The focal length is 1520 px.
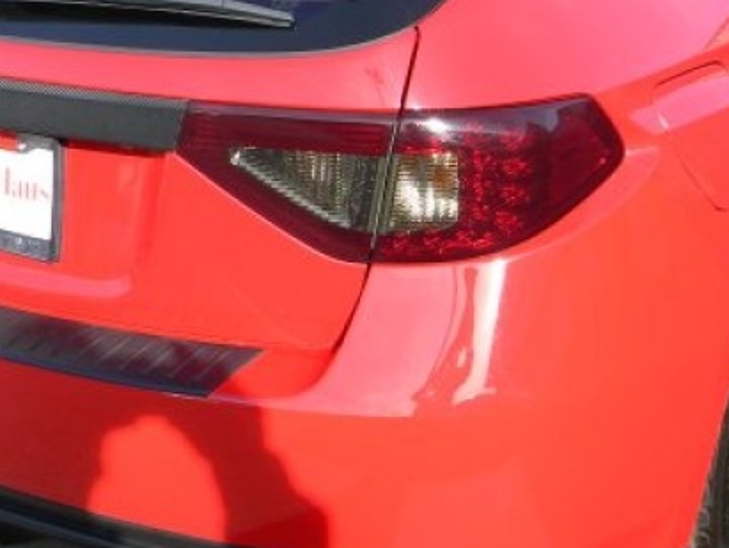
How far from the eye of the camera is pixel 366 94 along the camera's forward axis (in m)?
2.04

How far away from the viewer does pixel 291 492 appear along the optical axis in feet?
7.13

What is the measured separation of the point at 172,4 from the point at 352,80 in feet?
1.03

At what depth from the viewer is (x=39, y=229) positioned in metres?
2.36

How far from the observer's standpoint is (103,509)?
2364 mm

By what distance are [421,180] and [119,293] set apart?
0.52m

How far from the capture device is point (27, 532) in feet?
8.25

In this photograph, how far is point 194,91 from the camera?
213 cm

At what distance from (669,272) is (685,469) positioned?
14.3 inches

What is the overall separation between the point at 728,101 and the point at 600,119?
369mm

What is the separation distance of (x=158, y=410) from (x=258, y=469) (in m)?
0.17

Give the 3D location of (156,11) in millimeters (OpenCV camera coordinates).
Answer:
(-296, -377, 2209)

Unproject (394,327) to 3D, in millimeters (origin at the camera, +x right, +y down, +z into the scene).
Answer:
(42, 73, 2094)

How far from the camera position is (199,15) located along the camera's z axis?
2.17 metres

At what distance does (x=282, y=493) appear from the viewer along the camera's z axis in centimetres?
218

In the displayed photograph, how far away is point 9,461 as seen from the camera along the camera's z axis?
243 centimetres

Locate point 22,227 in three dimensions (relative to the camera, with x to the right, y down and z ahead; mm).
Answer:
(-518, -71, 2374)

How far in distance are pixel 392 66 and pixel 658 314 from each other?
0.57m
